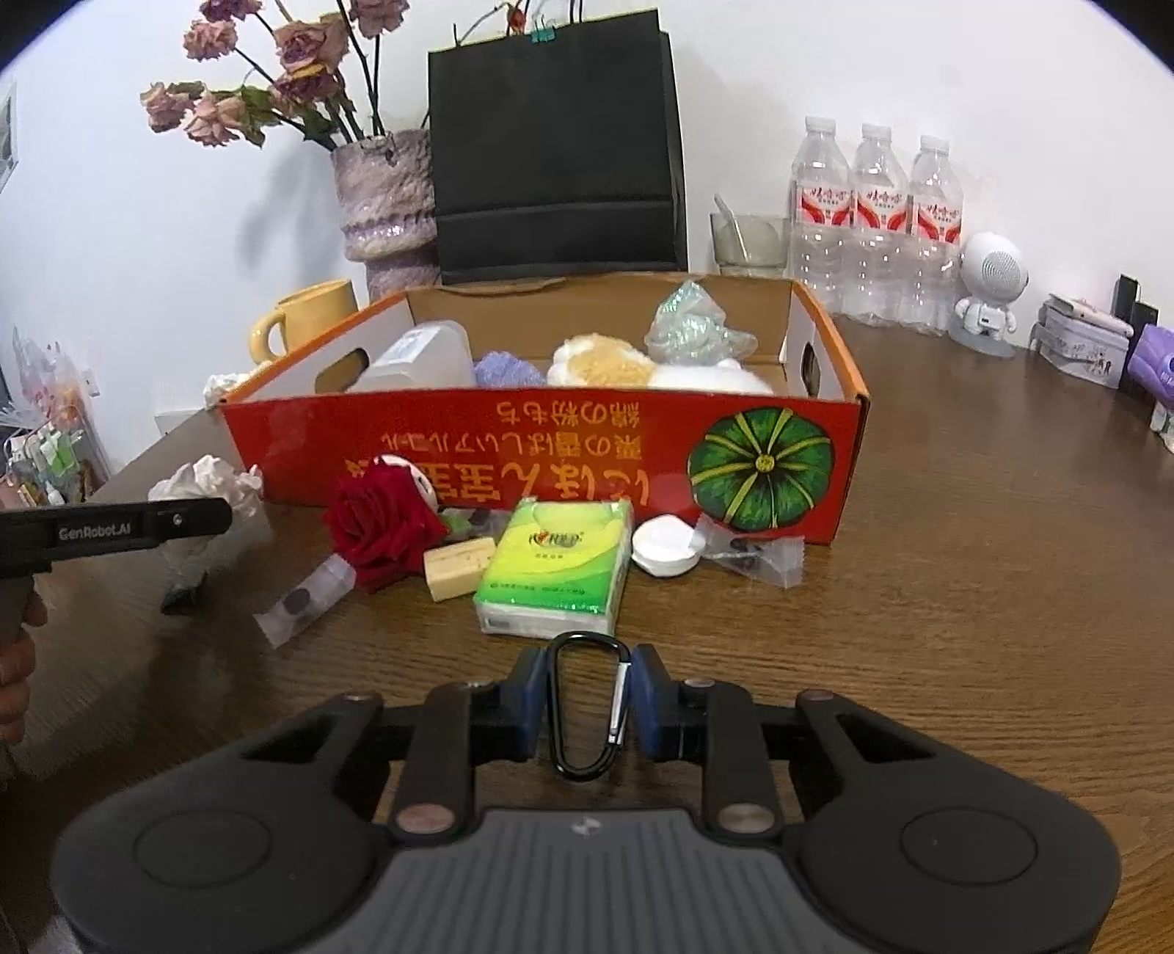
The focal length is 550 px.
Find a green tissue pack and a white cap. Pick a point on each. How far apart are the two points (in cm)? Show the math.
Green tissue pack: pixel (557, 569), depth ≈ 20.1 cm
White cap: pixel (664, 547), depth ≈ 21.8 cm
Gap across the image ≈ 4.2 cm
Depth gap = 21.8 - 20.1 = 1.7 cm
Straight-line distance = sqrt(gap across the image^2 + depth gap^2) = sqrt(4.2^2 + 1.7^2) = 4.5 cm
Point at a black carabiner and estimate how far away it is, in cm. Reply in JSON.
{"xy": [588, 708], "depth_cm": 17.1}
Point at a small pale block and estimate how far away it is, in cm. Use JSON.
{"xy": [459, 567], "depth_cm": 21.9}
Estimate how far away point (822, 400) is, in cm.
18.8
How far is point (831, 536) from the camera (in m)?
0.224
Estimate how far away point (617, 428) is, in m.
0.214
